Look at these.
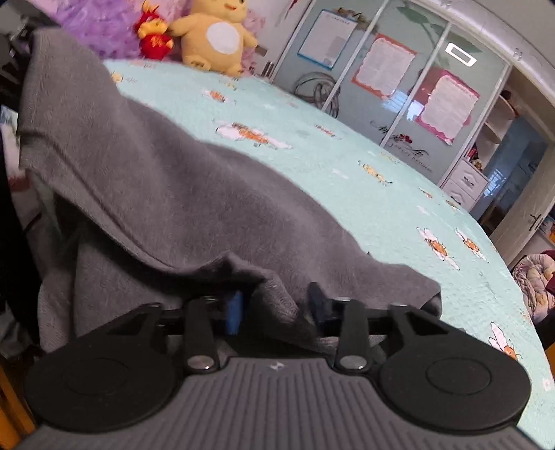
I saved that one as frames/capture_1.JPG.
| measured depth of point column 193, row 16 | 0.97 metres |
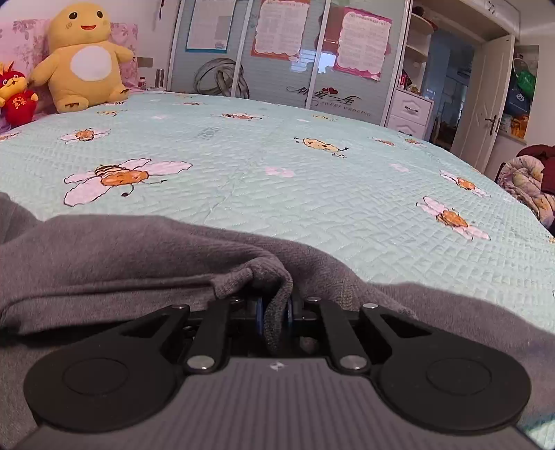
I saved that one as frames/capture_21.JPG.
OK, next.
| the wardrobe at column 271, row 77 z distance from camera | 1.95 metres |
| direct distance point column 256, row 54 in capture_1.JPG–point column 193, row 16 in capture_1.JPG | 1.17 metres |
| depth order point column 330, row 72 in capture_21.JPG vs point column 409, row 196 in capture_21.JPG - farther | point column 330, row 72 in capture_21.JPG |
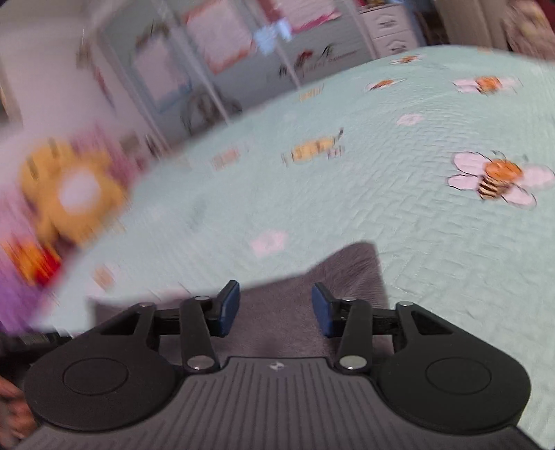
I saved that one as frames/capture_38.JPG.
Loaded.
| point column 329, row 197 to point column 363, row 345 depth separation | 0.28 metres |
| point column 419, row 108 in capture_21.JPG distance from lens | 1.84 metres |
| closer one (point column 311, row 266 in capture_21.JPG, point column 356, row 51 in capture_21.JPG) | point column 311, row 266 in capture_21.JPG |
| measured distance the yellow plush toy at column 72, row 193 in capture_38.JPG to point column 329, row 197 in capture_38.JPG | 1.14 metres |
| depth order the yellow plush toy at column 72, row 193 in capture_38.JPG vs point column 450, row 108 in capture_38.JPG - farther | the yellow plush toy at column 72, row 193 in capture_38.JPG |
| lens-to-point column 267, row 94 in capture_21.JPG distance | 2.04 metres |
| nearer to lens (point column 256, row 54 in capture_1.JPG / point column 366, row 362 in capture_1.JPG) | point column 366, row 362 in capture_1.JPG |
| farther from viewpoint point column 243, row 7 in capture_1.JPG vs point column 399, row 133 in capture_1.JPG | point column 399, row 133 in capture_1.JPG |
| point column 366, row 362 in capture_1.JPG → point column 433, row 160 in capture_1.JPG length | 2.53 metres |
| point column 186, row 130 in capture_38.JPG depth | 2.11 metres |
